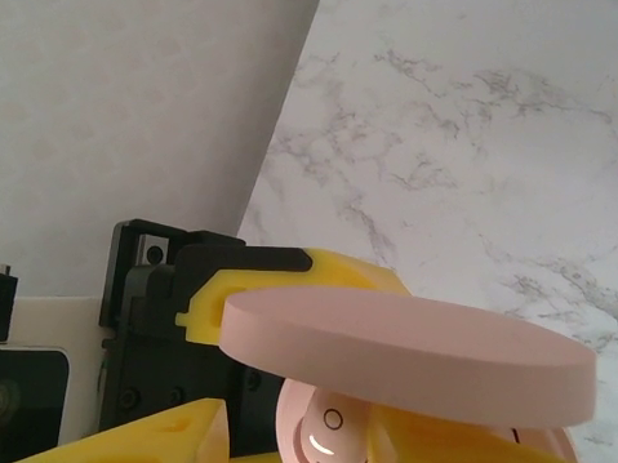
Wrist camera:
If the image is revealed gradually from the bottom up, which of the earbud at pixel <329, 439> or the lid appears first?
The earbud.
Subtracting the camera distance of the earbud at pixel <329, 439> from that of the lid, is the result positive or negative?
Negative.
